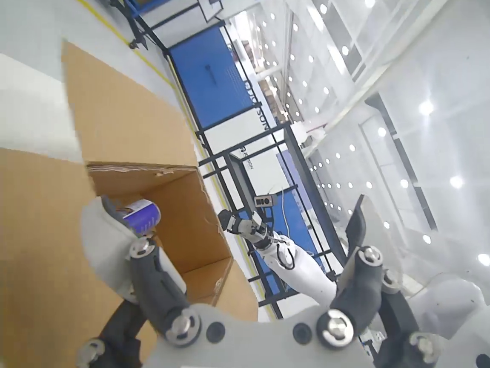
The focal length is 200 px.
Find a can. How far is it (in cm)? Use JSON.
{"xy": [142, 215], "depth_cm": 36.2}
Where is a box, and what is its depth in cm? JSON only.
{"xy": [137, 146], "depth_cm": 25.7}
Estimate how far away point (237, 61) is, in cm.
308.5
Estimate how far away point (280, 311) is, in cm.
314.1
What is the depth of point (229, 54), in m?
3.06
